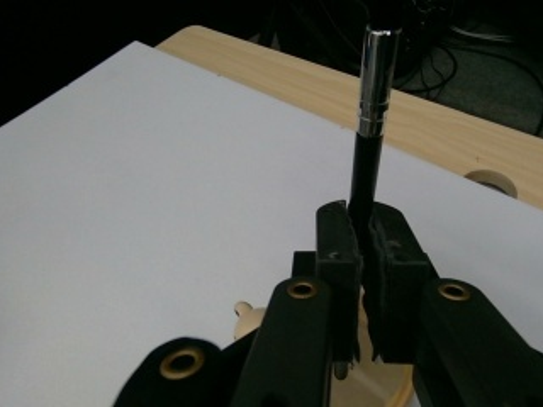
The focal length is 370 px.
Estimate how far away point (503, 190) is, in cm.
32.2
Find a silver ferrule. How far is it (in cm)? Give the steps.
Location: (380, 38)
Edges: (367, 137), (383, 31)
Size in the image = √((383 - 367)² + (137 - 31)²) = 107 px
Real size ≈ 2.2 cm
Depth = focal length × real size / size in the image = 370 × 2.2 / 107 = 7.6 cm
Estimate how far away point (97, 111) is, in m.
0.472
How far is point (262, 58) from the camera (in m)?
0.513
